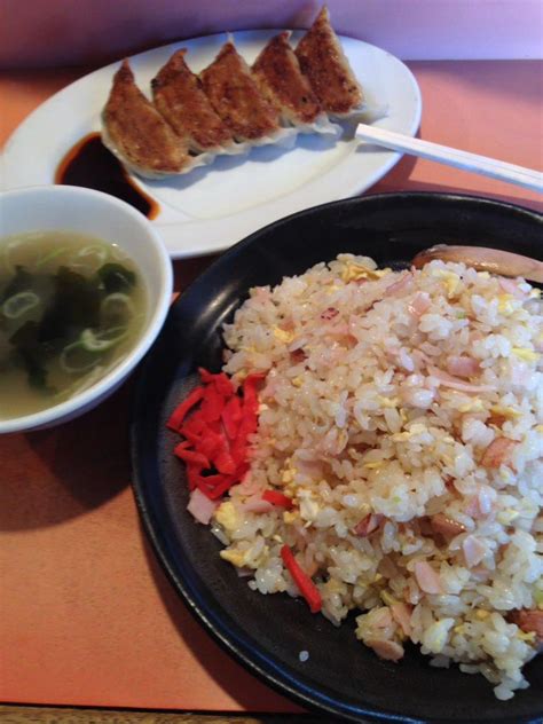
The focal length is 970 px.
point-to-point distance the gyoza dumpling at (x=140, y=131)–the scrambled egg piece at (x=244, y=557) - 26.9 cm
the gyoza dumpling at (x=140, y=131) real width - 3.4 cm
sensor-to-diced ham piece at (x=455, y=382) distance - 39.7 cm
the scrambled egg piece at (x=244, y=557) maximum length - 1.9 cm
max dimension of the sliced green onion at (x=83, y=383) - 2.4 cm
